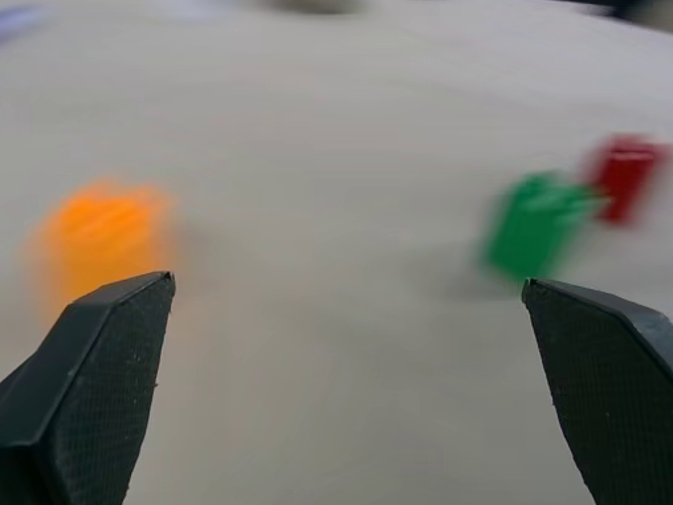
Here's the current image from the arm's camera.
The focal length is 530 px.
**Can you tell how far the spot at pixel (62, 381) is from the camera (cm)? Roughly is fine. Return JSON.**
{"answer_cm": 6}

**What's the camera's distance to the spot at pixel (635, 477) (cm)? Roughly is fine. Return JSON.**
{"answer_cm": 7}

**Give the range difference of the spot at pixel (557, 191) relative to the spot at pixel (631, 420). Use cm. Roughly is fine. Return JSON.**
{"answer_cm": 15}

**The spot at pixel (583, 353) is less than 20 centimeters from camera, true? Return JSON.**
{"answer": true}

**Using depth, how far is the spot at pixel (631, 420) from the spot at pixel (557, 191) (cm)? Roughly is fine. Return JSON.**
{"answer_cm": 17}

